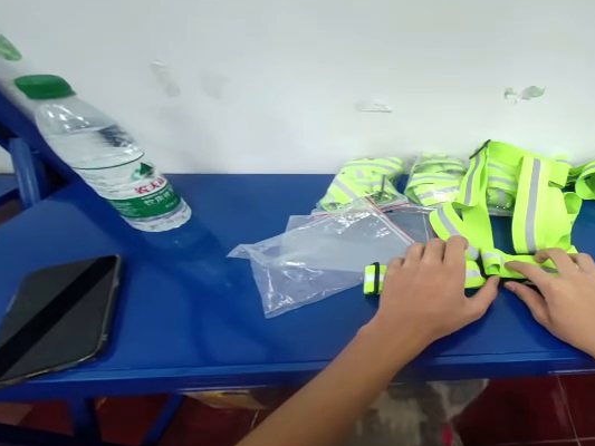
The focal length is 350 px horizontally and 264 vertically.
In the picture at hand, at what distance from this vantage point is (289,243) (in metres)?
0.466

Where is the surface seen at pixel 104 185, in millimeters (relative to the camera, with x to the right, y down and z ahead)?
(-184, -53, 493)

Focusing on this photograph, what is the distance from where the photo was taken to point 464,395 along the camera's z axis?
0.456 metres

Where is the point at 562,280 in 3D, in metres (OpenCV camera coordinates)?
(0.224, 0.071, 0.255)

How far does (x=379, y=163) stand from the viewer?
0.517 meters

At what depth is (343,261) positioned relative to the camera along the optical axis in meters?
0.421

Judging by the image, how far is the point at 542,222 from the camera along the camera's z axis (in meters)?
0.328

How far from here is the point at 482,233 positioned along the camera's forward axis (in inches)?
15.53

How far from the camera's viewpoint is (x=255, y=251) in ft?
1.403

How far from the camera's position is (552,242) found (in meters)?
0.329

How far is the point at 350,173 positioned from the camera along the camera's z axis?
50.8 centimetres

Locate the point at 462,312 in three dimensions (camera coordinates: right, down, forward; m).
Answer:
(0.136, 0.107, 0.286)
